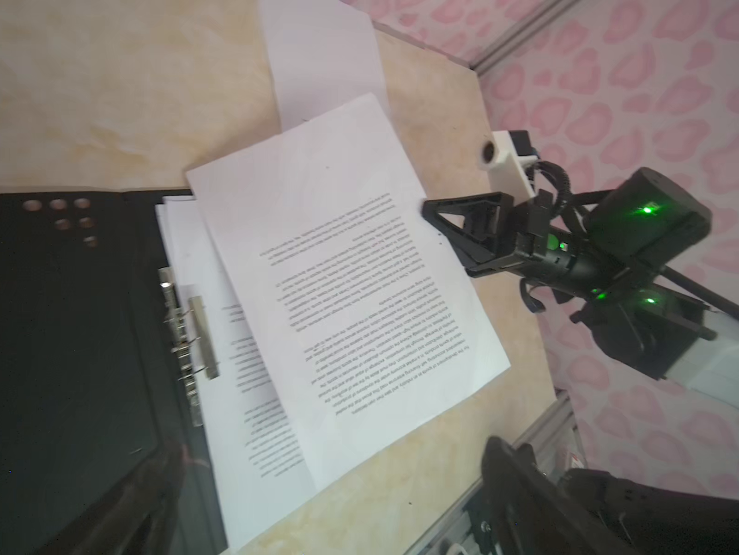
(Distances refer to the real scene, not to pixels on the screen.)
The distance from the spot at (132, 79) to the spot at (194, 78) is 2.3 inches.
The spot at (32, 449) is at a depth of 7.2 inches.
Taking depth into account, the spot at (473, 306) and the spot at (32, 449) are 14.3 inches apart.
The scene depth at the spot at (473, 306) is 12.6 inches.
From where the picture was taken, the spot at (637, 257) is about 12.2 inches away.
